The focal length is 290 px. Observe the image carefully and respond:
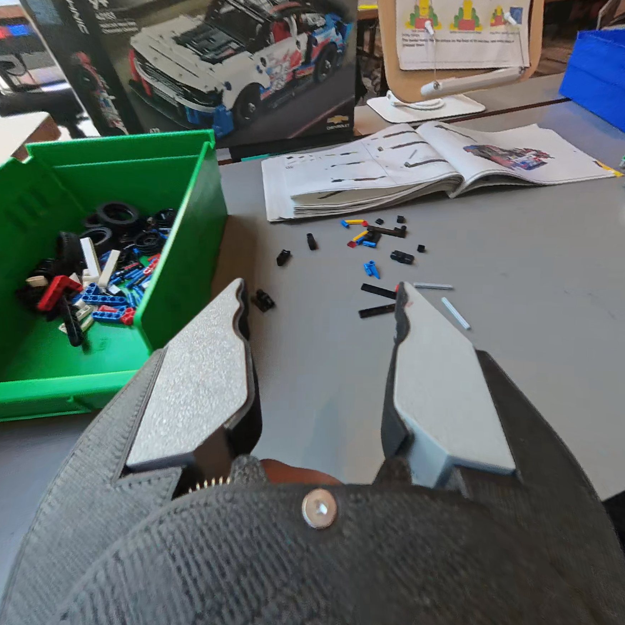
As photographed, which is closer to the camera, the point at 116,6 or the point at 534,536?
the point at 534,536

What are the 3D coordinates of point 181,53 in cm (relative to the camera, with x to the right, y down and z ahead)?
(-19.9, -39.6, 44.2)

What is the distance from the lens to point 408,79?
18.90 inches

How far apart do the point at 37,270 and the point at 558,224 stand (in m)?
0.599

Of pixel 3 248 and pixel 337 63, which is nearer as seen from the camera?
pixel 3 248

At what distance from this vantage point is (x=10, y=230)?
30.1cm

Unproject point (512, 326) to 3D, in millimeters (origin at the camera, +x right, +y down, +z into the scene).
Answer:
(187, 13, 260)

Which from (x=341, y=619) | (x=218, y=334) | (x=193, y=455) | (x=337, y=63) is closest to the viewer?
(x=341, y=619)

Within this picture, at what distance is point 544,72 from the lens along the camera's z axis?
268.2cm

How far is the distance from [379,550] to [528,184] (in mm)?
515

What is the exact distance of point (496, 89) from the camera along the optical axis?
676 mm

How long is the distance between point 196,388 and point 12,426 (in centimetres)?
26.9

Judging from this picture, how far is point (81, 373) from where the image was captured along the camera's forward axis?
0.854 ft

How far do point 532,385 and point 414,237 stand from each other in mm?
203

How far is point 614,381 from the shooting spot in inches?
8.74

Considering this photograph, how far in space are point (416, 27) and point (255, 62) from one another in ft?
0.884

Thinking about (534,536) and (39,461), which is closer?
(534,536)

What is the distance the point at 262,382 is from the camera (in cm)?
24.6

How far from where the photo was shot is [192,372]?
8.3cm

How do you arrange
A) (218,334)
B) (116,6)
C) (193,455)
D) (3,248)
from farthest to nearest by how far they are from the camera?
(116,6)
(3,248)
(218,334)
(193,455)

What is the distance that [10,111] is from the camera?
1.594m

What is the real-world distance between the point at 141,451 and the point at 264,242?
32.3cm

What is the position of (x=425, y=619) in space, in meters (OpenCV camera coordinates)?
(0.015, 0.042, 0.039)
